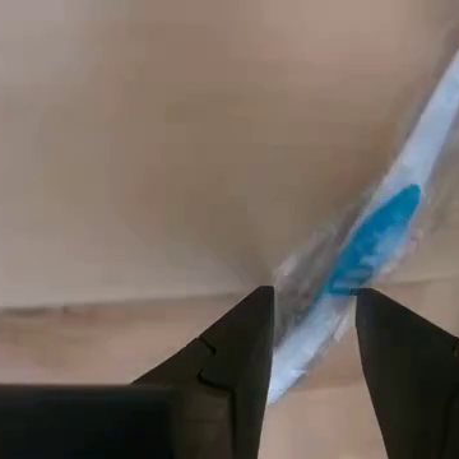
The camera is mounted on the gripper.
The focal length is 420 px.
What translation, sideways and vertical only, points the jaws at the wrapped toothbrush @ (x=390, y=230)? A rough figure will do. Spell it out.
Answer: Two centimetres right; two centimetres up.
